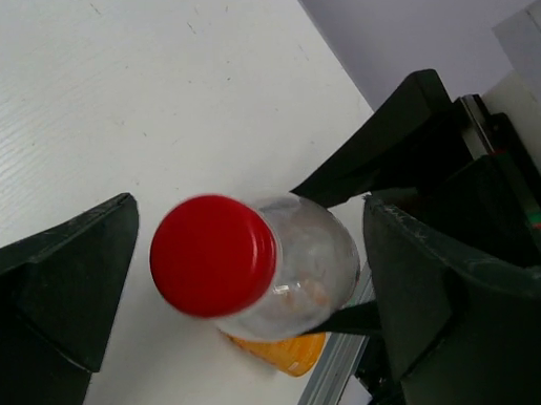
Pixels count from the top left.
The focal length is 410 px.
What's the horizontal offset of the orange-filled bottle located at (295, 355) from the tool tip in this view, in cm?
I'd say 3.4 cm right.
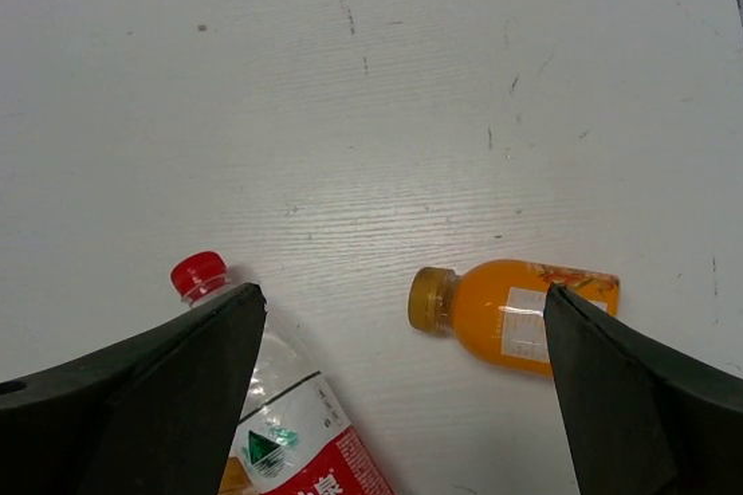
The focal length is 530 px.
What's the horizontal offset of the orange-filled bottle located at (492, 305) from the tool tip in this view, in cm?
I'd say 4.3 cm right.
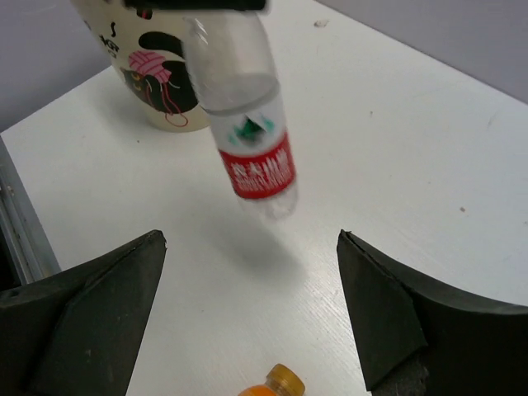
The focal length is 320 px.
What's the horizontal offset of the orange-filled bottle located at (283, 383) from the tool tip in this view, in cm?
I'd say 2.6 cm right.
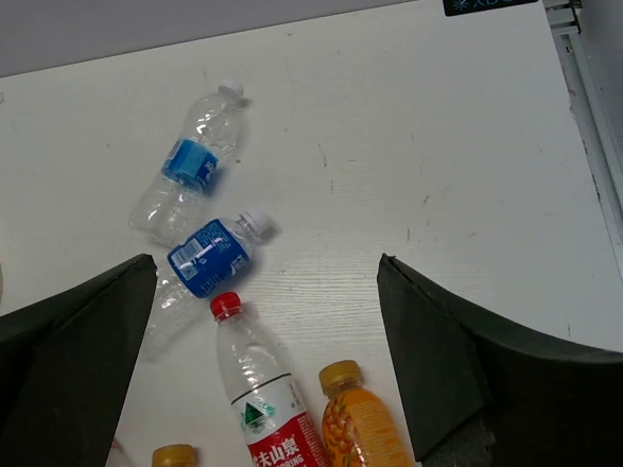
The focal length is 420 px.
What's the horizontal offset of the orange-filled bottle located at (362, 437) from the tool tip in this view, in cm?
I'd say 7.0 cm right.
